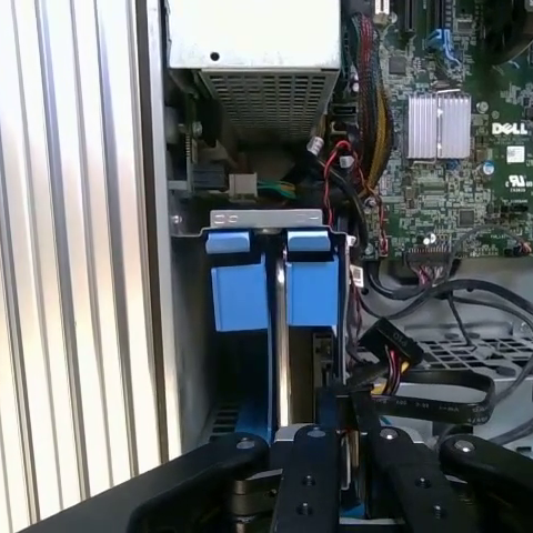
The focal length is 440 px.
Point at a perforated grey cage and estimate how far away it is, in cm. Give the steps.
Pixel: (261, 60)
Endpoints: (197, 70), (339, 70)
Size in pixels = 339 - 197 = 142 px
Real size ≈ 5.2 cm
Distance from the camera = focal length * real size / size in pixels = 440 * 5.2 / 142 = 16.1 cm
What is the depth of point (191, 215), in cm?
18.0
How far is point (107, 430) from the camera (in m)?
0.33
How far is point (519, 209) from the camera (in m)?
0.31
